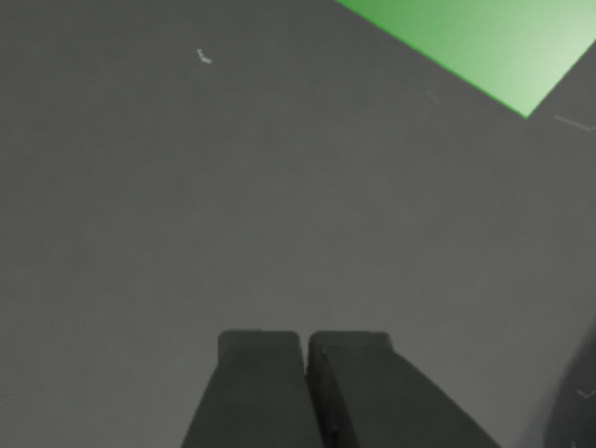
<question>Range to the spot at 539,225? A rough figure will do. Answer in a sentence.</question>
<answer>The distance from the camera to the spot at 539,225 is 183 millimeters.</answer>
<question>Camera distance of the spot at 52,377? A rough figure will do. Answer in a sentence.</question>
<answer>Seen from the camera, the spot at 52,377 lies at a depth of 179 millimeters.</answer>
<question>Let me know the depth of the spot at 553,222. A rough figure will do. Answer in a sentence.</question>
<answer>The spot at 553,222 is at a depth of 183 millimeters.</answer>
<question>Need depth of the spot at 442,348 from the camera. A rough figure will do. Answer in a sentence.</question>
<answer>The camera sees the spot at 442,348 at a depth of 198 millimeters.</answer>
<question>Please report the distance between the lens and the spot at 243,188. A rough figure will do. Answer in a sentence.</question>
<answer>The estimated depth of the spot at 243,188 from the camera is 162 millimeters.</answer>
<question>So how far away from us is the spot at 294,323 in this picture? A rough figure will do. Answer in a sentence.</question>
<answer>From the lens, the spot at 294,323 is about 184 millimeters away.</answer>
